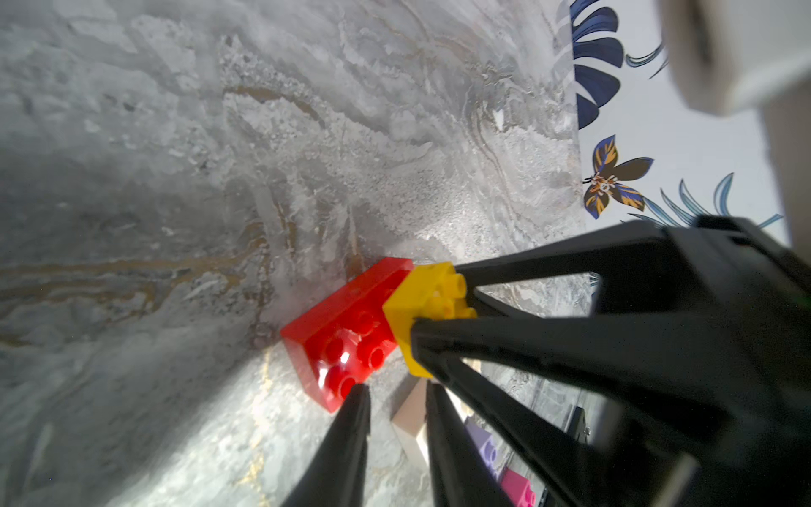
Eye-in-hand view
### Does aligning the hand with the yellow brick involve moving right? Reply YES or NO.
YES

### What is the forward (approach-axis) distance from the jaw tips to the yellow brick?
approx. 27 millimeters

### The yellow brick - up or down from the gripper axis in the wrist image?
up

